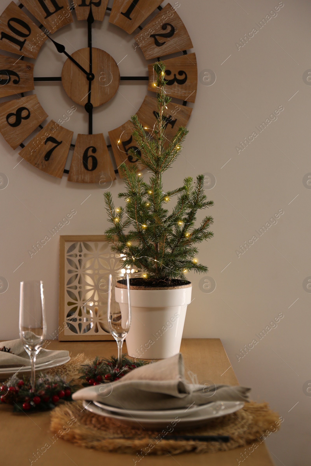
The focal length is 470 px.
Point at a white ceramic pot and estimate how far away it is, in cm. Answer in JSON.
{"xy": [155, 319], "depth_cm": 117.5}
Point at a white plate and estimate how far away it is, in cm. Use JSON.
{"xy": [165, 422], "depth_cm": 77.4}
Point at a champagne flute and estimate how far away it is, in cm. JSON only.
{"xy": [31, 320], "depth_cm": 91.8}
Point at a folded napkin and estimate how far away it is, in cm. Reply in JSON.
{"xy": [159, 389], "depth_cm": 80.5}
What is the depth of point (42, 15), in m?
1.41
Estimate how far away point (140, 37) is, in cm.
140.6
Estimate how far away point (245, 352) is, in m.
1.44
